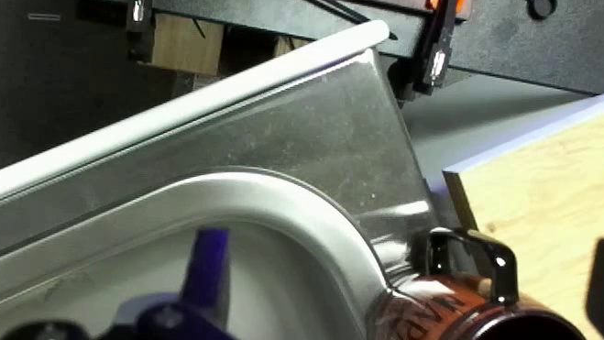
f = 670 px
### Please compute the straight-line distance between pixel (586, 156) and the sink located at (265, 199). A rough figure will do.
About 213mm.

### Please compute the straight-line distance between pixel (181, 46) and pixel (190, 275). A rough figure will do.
About 476mm.

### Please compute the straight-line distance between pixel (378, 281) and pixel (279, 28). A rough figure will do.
About 251mm.

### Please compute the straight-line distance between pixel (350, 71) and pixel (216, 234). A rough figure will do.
About 304mm.

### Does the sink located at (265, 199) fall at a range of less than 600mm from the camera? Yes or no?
Yes.

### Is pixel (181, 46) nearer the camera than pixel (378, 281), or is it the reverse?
Pixel (378, 281).

